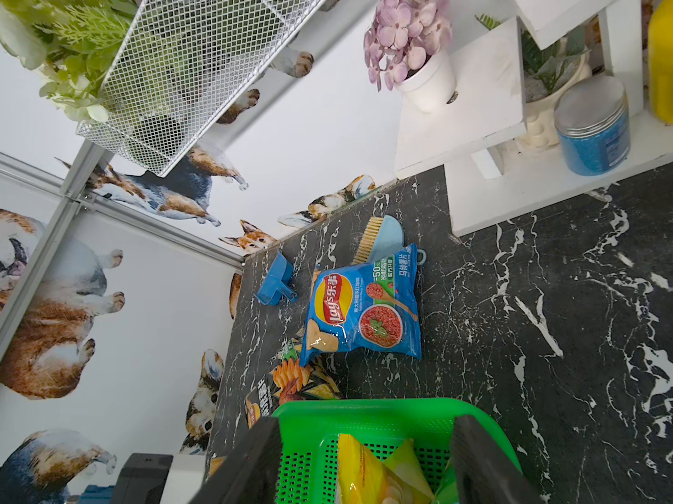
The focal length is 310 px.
Question: how long is the blue jar at pixel column 592, row 105
Give it in cm. Number only.
Answer: 9.9

Question: What distance is the blue jar at pixel column 592, row 105 from the camera at (cm)? Number only.
Answer: 32.0

